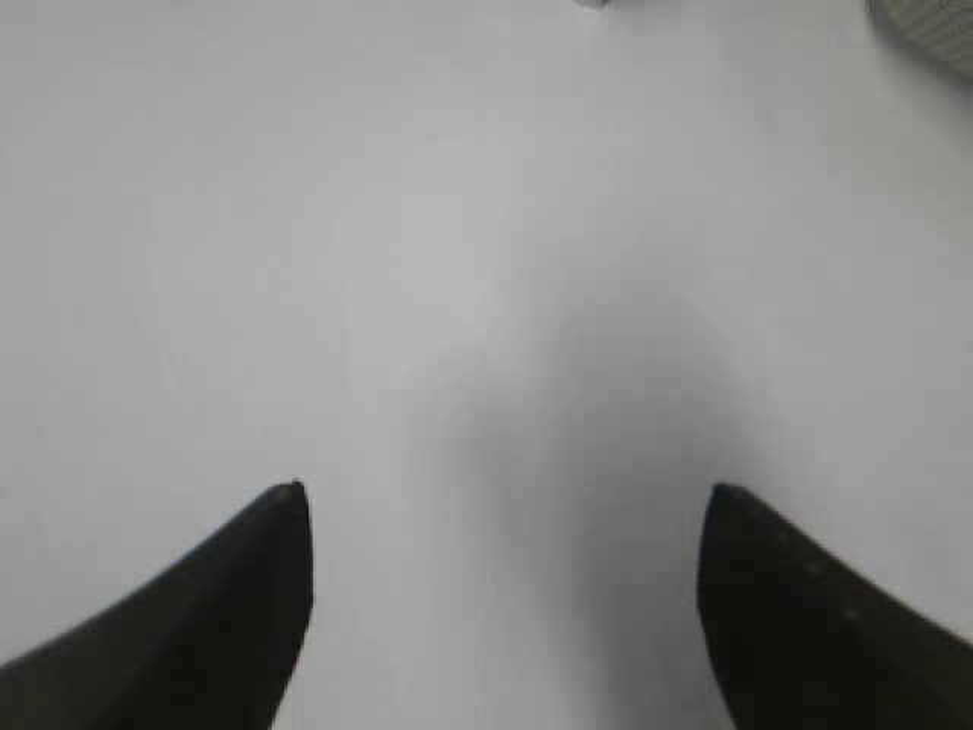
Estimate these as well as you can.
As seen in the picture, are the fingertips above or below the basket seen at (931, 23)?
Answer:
Below.
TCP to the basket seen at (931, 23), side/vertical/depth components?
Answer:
Right by 0.153 metres / up by 0.082 metres / forward by 0.188 metres.
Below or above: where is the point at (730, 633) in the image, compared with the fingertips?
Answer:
Below.
